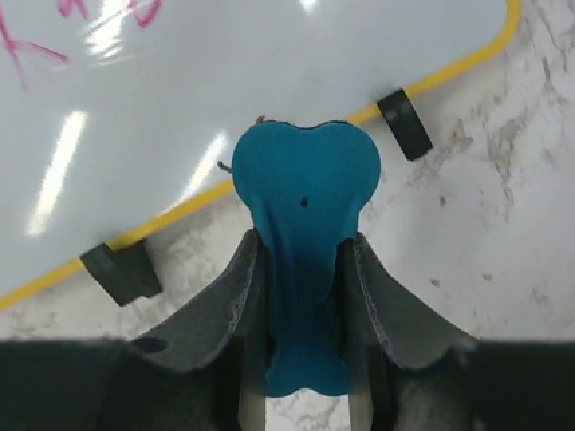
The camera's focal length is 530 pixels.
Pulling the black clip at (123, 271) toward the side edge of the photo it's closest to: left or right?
left
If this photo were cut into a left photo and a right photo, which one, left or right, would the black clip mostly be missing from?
right
